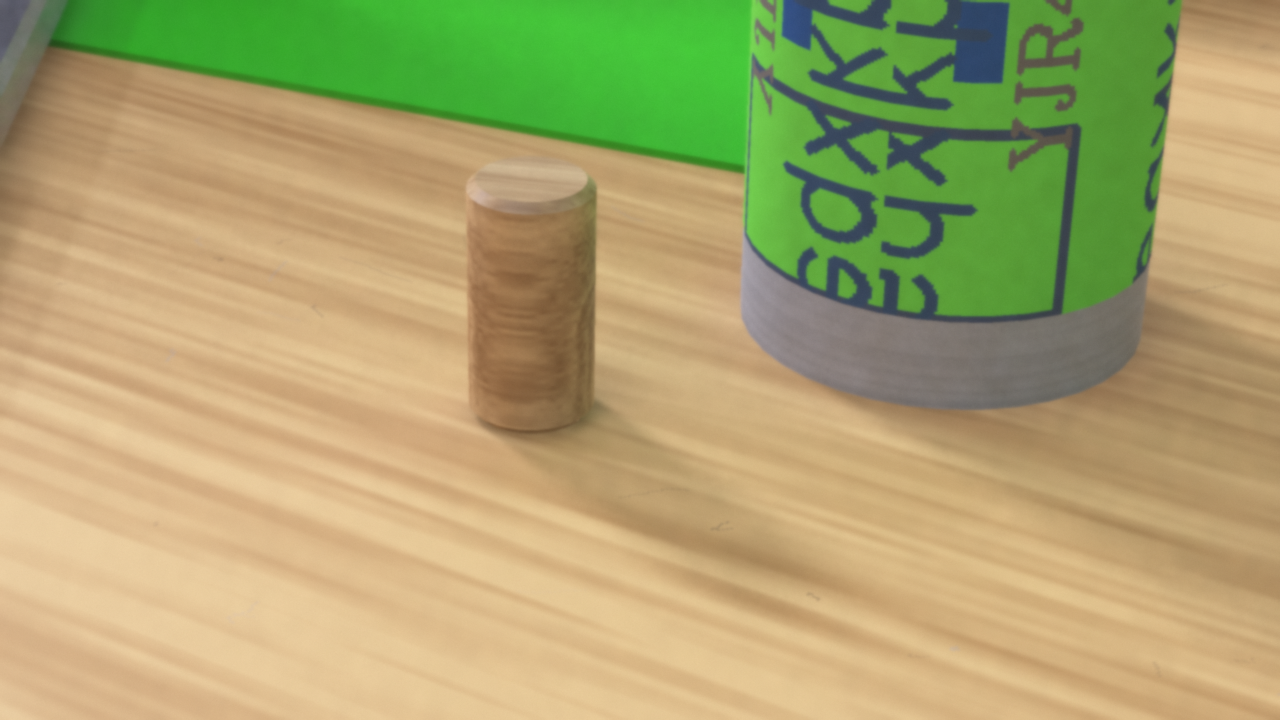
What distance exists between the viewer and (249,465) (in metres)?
0.387

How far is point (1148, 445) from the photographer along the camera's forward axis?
0.397 m

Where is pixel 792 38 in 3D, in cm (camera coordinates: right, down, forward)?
(2.3, -4.8, 39.3)

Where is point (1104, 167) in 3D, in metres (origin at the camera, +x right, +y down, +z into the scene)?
(0.069, -0.029, 0.393)

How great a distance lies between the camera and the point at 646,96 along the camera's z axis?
1.673 ft

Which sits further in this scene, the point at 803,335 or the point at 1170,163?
the point at 1170,163

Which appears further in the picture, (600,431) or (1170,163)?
(1170,163)

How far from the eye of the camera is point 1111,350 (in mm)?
413

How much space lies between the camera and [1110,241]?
40.1 cm

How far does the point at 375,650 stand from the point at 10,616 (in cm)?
4.9

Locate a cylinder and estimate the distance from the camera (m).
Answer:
[531, 293], 0.384 m

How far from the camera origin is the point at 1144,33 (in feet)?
1.270

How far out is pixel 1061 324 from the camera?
1.320ft

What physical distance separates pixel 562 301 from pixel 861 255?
4.7 cm

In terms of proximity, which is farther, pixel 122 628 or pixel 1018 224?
pixel 1018 224

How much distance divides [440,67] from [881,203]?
6.02 inches

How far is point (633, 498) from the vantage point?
1.248 feet

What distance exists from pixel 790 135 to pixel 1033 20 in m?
0.043
